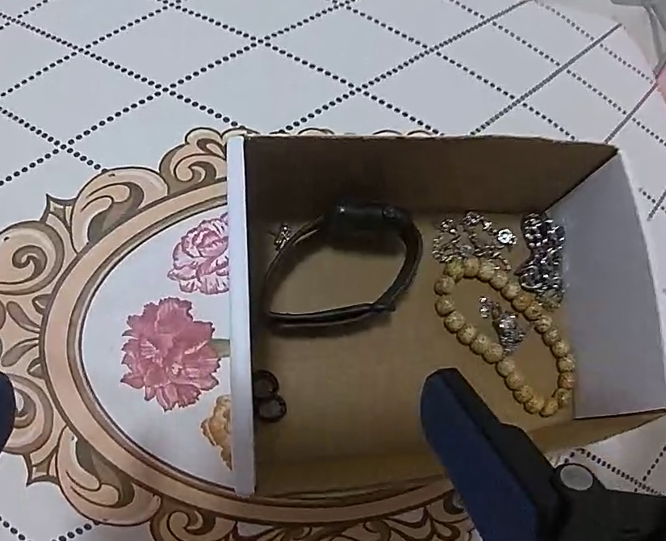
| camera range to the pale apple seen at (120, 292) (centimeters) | not in this picture |
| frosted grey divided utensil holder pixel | not visible |
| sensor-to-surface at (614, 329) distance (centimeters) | 20.8 |
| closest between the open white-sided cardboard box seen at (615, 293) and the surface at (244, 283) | surface at (244, 283) |
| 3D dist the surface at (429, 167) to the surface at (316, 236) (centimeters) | 6.4 |
